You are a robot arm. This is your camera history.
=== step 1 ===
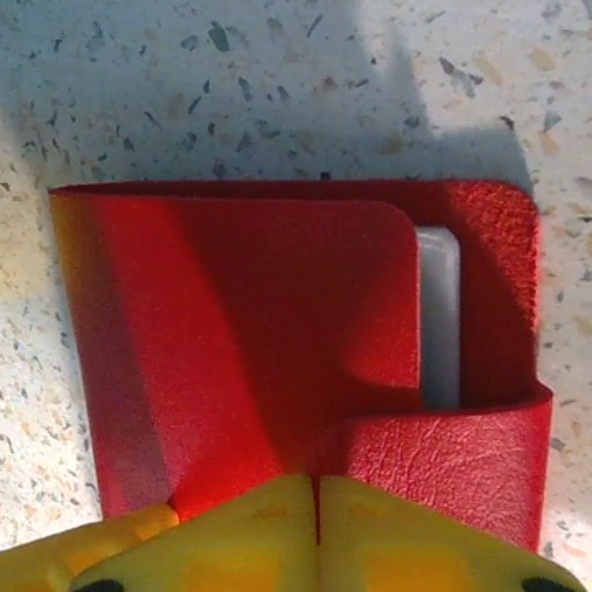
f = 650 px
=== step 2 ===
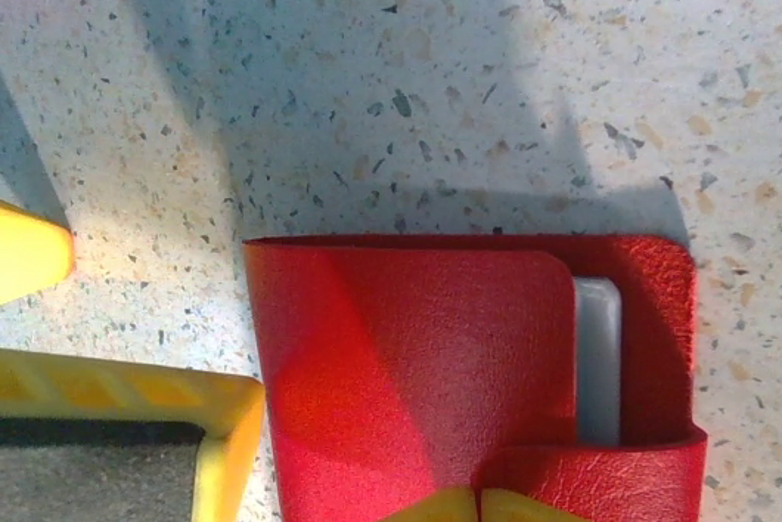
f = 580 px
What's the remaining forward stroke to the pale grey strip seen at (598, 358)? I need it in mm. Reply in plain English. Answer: Ignoring sideways offset, the pale grey strip seen at (598, 358) is ahead of the fingertips along the tool axis by 9 millimeters.
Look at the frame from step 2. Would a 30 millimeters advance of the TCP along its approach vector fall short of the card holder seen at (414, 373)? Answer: No.
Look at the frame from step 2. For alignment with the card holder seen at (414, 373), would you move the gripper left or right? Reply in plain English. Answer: The card holder seen at (414, 373) is positioned to the gripper's left.
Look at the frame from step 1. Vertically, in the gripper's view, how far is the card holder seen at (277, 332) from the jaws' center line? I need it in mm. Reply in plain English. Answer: The TCP, moving up or down in the tool frame to center on the card holder seen at (277, 332), needs to go 20 millimeters up.
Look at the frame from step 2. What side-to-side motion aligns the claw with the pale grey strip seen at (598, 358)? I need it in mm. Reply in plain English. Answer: The left-right offset of the pale grey strip seen at (598, 358) with respect to the end effector is 18 millimeters right.
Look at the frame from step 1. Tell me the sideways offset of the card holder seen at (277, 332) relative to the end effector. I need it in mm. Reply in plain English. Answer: Relative to the jaws, the side-to-side position of the card holder seen at (277, 332) is 7 millimeters left.
